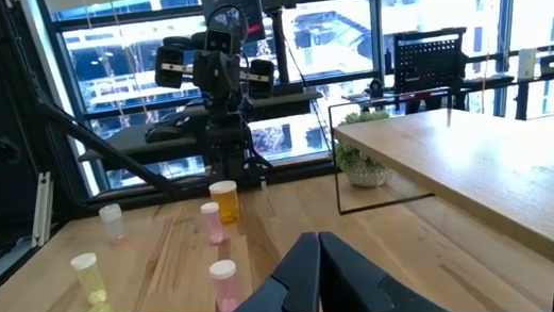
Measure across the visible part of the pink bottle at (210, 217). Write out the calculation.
True size ≈ 6.7 cm
Edge pixels: (208, 202), (216, 243)
Size in the image = √((216 - 208)² + (243 - 202)²) = 42 px
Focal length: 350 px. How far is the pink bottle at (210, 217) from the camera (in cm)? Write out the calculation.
Distance from the camera = focal length · true size / size in the image = 350 · 6.7 / 42 = 55.8 cm
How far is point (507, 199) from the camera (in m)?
0.228
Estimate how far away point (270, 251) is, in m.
0.494
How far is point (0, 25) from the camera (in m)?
0.587
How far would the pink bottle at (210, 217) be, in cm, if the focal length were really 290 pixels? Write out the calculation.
Distance from the camera = focal length · true size / size in the image = 290 · 6.7 / 42 = 46.3 cm
